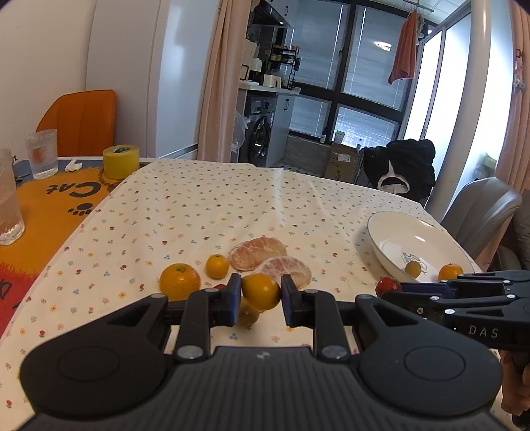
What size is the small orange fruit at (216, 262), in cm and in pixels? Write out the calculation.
True size ≈ 2.6 cm
Edge pixels: (216, 254), (216, 279)
Apparent size = 279 − 254 = 25 px
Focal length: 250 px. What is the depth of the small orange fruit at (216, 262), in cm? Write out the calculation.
Distance from the camera = focal length × true size / apparent size = 250 × 2.6 / 25 = 26.0 cm
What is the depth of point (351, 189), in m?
0.56
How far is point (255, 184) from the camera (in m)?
0.48
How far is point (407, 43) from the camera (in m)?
1.40
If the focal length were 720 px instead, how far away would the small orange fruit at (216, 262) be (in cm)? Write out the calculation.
Distance from the camera = focal length × true size / apparent size = 720 × 2.6 / 25 = 74.9 cm
